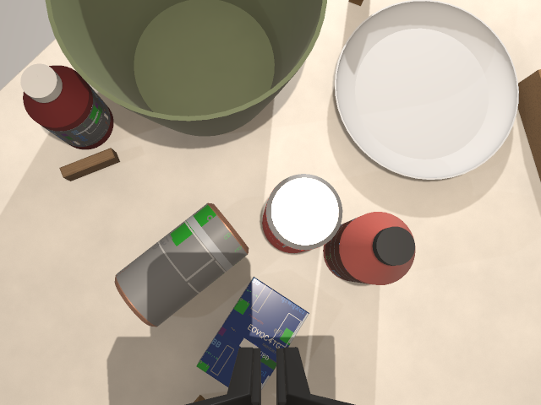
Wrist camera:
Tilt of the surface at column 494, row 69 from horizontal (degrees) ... 27
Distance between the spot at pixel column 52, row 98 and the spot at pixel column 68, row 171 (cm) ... 10.9
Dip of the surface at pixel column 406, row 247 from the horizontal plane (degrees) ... 0
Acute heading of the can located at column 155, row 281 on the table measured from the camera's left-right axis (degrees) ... 39
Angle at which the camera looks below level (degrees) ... 83
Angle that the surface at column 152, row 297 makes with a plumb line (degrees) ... 73
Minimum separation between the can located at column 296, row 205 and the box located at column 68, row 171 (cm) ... 16.4
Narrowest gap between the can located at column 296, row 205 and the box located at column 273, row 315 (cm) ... 3.8
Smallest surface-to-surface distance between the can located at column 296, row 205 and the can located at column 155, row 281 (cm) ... 2.2
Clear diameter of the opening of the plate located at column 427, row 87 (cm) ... 19.9
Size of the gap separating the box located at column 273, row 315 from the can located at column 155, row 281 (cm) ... 2.2
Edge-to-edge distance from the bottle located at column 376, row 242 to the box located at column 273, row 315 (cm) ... 4.9
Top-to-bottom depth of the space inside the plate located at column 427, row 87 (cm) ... 1.7
